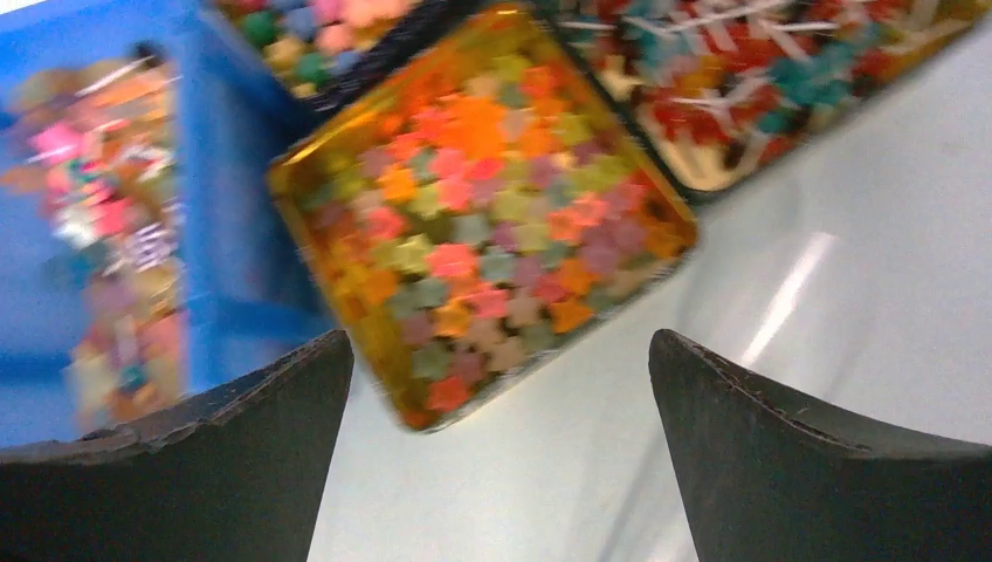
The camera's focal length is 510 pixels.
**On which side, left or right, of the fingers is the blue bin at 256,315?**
Left

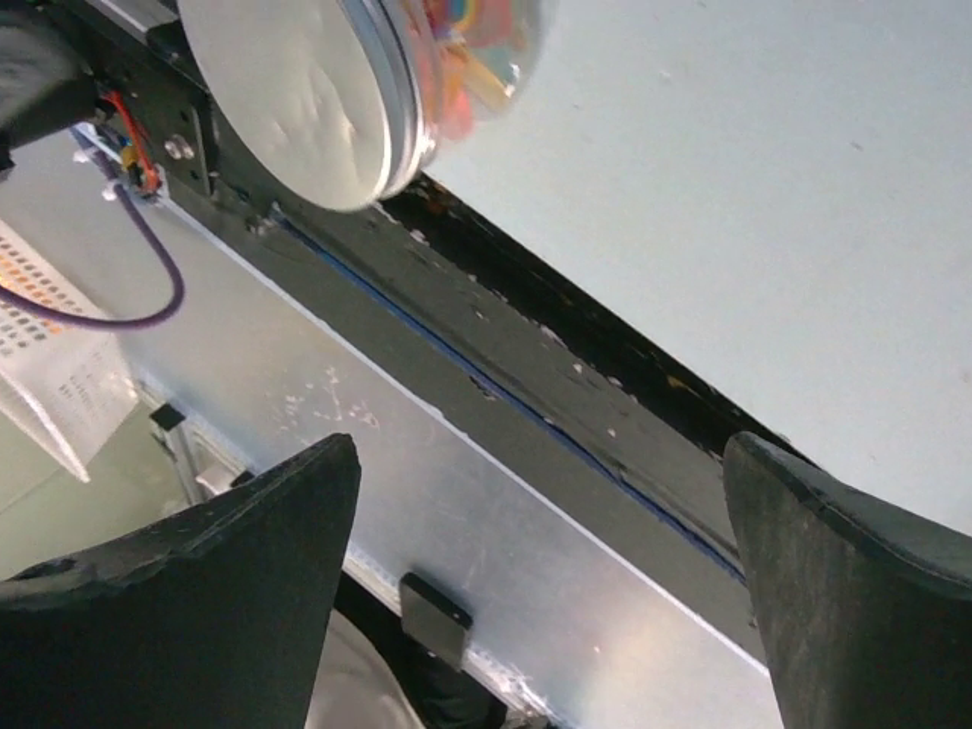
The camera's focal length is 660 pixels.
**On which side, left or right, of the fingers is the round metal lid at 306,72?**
Left

